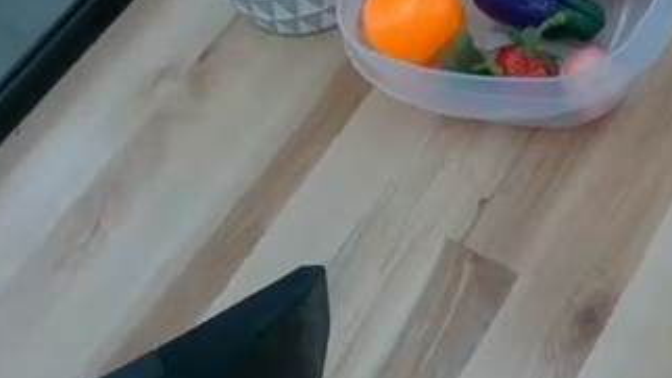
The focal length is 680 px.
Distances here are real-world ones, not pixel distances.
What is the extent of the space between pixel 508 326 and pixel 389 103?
0.479 feet

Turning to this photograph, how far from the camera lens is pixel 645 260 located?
0.275 metres

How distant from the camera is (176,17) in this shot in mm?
488

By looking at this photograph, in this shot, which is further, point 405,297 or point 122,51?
point 122,51

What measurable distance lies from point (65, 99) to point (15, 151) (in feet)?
0.151

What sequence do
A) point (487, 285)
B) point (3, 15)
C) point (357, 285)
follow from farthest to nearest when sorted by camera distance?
point (3, 15)
point (357, 285)
point (487, 285)

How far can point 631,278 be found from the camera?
0.899 feet

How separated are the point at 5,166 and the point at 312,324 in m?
0.437

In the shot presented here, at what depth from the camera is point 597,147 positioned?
0.310 m

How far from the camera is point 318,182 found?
368mm

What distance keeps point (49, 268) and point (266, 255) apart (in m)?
0.139

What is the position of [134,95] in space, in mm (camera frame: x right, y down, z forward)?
(-128, -61, 464)

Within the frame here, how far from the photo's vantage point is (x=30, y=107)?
49.9cm

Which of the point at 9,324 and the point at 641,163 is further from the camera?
the point at 9,324

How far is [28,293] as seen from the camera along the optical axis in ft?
1.361

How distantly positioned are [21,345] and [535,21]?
1.058 ft

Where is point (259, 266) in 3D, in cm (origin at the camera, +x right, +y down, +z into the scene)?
(-3.7, 3.9, 35.8)

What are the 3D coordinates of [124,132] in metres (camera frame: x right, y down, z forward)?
(-0.130, -0.036, 0.451)

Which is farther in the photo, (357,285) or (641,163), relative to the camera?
(357,285)

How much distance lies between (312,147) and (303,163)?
0.036 feet

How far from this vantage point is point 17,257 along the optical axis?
0.433 meters

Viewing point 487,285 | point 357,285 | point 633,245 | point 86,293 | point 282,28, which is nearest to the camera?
point 633,245

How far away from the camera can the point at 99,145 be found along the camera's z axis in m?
0.453
